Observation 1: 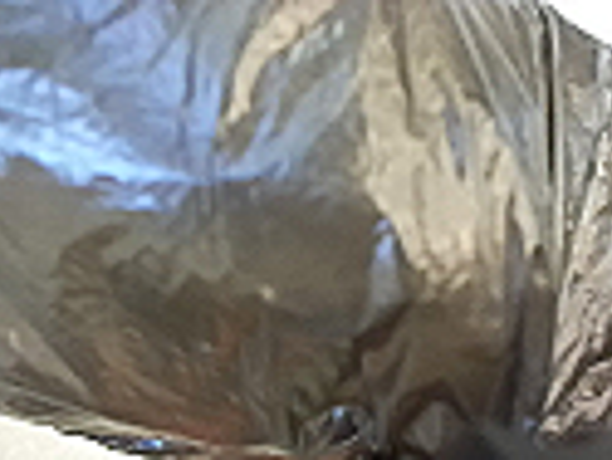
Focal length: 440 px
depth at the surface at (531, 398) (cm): 11.7
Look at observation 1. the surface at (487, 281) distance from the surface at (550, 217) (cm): 2.5
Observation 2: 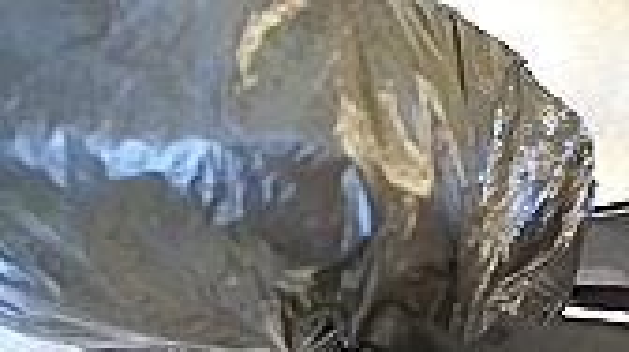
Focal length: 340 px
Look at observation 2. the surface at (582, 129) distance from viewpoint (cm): 15.4
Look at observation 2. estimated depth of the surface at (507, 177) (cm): 13.1
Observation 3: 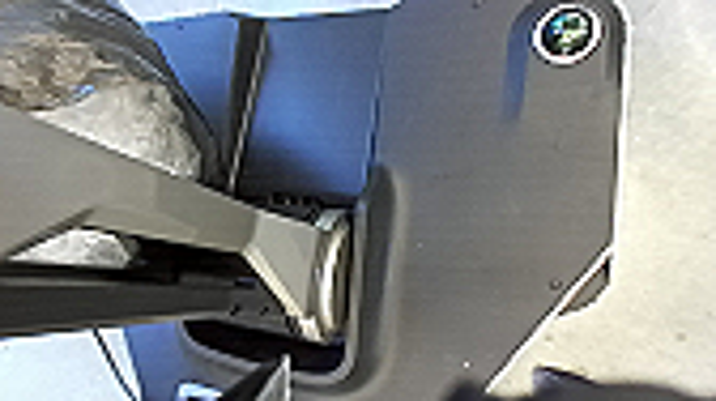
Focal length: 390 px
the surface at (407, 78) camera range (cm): 39.0
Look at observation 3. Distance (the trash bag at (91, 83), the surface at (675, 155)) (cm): 69.3
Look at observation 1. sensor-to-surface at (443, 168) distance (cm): 11.5
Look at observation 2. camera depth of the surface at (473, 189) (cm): 12.5
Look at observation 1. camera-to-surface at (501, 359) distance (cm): 11.5
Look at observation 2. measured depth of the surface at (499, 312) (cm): 13.1
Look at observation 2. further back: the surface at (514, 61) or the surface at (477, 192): surface at (514, 61)
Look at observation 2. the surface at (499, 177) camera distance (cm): 13.0
